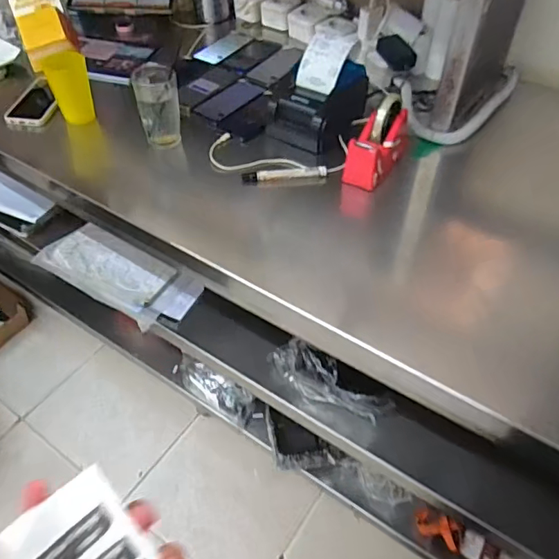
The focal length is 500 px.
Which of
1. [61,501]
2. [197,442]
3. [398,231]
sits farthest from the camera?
[197,442]

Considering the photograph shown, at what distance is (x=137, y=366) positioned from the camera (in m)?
1.398

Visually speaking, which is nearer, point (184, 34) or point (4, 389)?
point (184, 34)

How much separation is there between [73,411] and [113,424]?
11.8 centimetres

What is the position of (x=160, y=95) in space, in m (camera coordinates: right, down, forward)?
(-0.207, -0.322, 0.870)

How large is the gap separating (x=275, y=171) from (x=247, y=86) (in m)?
0.280

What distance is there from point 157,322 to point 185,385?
0.236 meters

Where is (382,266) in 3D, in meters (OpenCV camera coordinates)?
(0.246, -0.031, 1.195)

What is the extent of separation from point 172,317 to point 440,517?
66.6cm

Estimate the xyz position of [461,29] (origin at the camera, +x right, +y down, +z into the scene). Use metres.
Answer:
(0.285, -0.392, 0.781)

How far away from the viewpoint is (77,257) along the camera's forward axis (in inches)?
44.47

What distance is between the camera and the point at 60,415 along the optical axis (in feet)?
4.442

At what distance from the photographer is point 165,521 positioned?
3.943 ft

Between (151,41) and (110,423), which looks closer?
(151,41)

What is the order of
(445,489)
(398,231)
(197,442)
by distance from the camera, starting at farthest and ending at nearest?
(197,442), (398,231), (445,489)

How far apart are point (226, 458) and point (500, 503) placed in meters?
0.664

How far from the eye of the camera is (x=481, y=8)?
733 millimetres

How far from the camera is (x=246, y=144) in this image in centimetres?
92.6

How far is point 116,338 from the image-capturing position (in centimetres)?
142.4

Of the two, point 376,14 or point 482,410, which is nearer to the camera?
point 482,410

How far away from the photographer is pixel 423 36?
1.006 metres

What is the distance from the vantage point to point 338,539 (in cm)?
116.8
